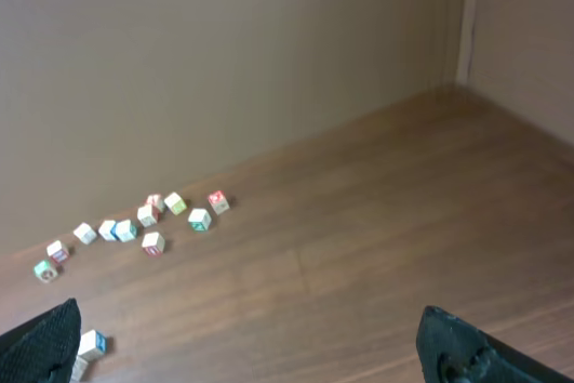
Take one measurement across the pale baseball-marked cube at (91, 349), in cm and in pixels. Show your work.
Real size ≈ 4.8 cm
Endpoints: (89, 362), (96, 330)
Size in pixels = √((96 − 89)² + (362 − 330)²) = 33 px
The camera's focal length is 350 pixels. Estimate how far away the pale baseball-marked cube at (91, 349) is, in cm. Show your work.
Distance from the camera = focal length × real size ÷ size in pixels = 350 × 4.8 ÷ 33 = 50.9 cm
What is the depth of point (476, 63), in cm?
70.8
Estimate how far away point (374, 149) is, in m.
0.692
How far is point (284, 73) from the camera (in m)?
0.698
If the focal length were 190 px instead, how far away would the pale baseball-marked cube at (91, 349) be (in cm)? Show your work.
Distance from the camera = focal length × real size ÷ size in pixels = 190 × 4.8 ÷ 33 = 27.6 cm
